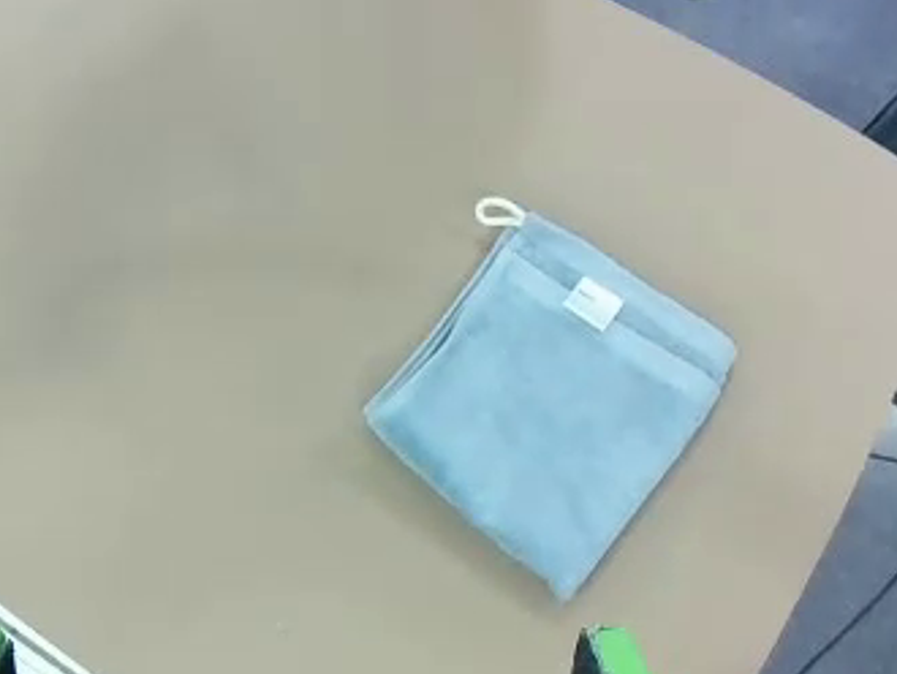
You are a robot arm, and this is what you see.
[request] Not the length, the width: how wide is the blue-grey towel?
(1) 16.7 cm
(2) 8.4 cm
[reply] 1
